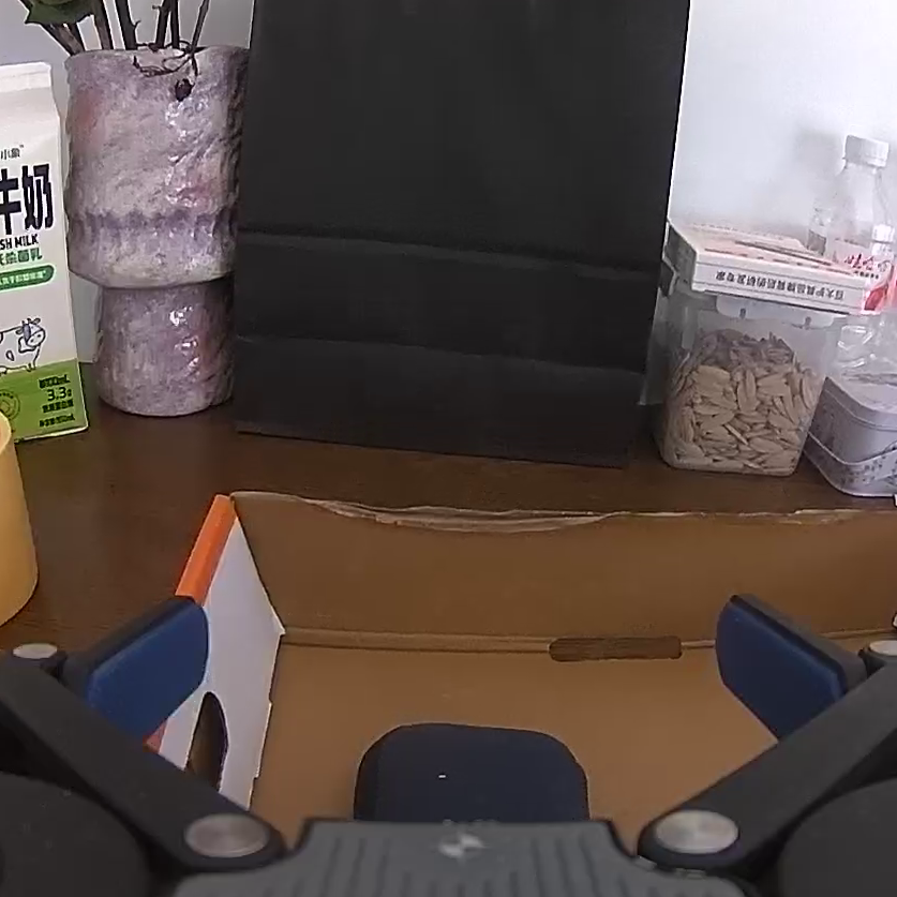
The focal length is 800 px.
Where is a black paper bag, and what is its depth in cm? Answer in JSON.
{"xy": [459, 183], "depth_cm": 44.5}
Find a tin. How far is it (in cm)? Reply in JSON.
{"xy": [893, 435], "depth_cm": 46.5}
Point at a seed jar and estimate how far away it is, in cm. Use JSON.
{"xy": [743, 376], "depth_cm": 47.1}
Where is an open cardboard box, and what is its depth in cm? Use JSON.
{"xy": [577, 569], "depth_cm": 31.3}
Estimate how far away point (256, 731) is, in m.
0.260
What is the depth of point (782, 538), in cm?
31.4
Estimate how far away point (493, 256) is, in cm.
45.8
